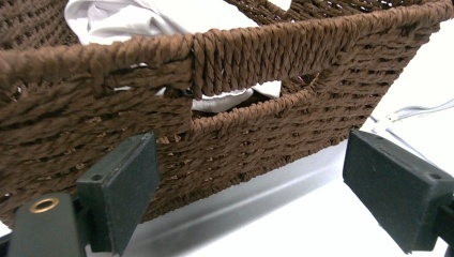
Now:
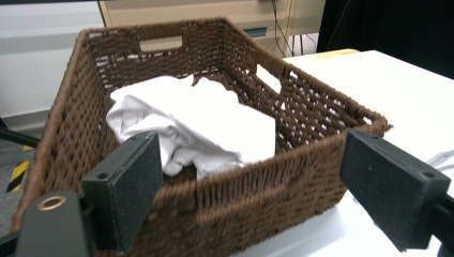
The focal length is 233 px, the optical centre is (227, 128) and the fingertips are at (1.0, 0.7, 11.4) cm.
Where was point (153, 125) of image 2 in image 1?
[131, 22]
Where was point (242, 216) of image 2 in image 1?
[251, 126]
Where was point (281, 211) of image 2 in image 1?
[296, 130]
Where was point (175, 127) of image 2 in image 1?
[159, 24]
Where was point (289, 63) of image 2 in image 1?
out of view
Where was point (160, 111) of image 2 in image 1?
[138, 2]
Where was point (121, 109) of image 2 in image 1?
[86, 0]
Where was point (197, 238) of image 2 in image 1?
[192, 150]
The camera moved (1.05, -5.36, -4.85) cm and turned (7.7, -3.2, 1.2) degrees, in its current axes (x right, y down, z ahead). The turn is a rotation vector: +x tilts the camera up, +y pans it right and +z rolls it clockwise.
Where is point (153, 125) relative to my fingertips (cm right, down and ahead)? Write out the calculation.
Same point in image 1: (131, 22)
Lens distortion: small
Corrected for the turn = (131, 22) rotated by (-7.7, 3.2, -1.2) degrees = (148, 61)
Disparity in y = 61 - 125 = -64 px
Pixels from centre = 61 - 128 = -67 px
Depth = (focal length · move down - pixels from centre · move ahead) / disparity = (233 · (-5.36) - (-67) · (-4.85)) / (-64) = (-1248.88 - 324.95) / (-64) = -1573.83 / (-64) = 24.6 cm
Right of the camera = (x - centre x) · depth / focal length = (153 - 227) · 24.6 / 233 = -7.8 cm
Down from the camera = (y - centre y) · depth / focal length = (125 - 128) · 24.6 / 233 = -0.3 cm
From the fingertips = (right, down, depth) - fingertips = (-7.8, -0.3, 24.6) - (1.0, 0.7, 11.4) = (-8.8, -1.0, 13.2) cm
Would closing now pinch that exact spot? no
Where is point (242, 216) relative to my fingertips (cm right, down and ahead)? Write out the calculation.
Same point in image 1: (251, 126)
Lens distortion: small
Corrected for the turn = (251, 126) rotated by (-7.7, 3.2, -1.2) degrees = (265, 157)
Disparity in y = 157 - 216 = -59 px
Pixels from centre = 157 - 128 = 29 px
Depth = (focal length · move down - pixels from centre · move ahead) / disparity = (233 · (-5.36) - 29 · (-4.85)) / (-59) = (-1248.88 - (-140.65)) / (-59) = -1108.23 / (-59) = 18.8 cm
Right of the camera = (x - centre x) · depth / focal length = (242 - 227) · 18.8 / 233 = 1.2 cm
Down from the camera = (y - centre y) · depth / focal length = (216 - 128) · 18.8 / 233 = 7.1 cm
From the fingertips = (right, down, depth) - fingertips = (1.2, 7.1, 18.8) - (1.0, 0.7, 11.4) = (0.2, 6.4, 7.4) cm
Would closing now pinch that exact spot? no
